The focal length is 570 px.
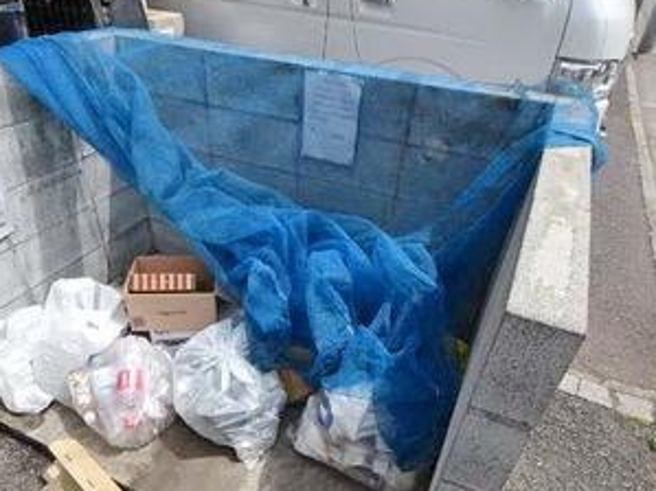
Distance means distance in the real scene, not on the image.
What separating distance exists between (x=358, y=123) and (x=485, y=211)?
691mm

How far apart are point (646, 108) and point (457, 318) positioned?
256 inches

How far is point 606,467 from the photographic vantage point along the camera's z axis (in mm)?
2476

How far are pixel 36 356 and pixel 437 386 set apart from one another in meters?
1.73

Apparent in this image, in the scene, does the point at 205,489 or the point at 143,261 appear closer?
the point at 205,489

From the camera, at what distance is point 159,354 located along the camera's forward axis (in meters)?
2.47

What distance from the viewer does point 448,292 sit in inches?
93.6

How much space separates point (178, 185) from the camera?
8.58 feet

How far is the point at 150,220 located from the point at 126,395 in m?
1.45

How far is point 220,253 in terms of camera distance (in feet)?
8.35

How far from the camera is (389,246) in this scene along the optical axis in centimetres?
227

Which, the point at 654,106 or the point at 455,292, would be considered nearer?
the point at 455,292

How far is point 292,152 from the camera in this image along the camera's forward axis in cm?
275

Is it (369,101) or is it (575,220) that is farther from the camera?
(369,101)

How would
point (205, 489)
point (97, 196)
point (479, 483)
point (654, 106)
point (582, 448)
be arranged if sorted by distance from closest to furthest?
1. point (479, 483)
2. point (205, 489)
3. point (582, 448)
4. point (97, 196)
5. point (654, 106)

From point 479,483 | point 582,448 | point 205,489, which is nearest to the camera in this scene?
point 479,483

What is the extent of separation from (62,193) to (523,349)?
2428 mm

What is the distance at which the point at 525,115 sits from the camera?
88.5 inches

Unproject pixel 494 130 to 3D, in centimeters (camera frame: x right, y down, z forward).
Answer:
(65, -44, 231)

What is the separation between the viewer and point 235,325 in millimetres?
2465

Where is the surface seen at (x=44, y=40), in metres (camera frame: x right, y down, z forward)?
(-1.25, -0.89, 2.58)

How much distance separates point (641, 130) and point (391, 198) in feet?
17.7

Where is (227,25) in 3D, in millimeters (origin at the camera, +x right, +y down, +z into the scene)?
(-768, -1636, 4479)
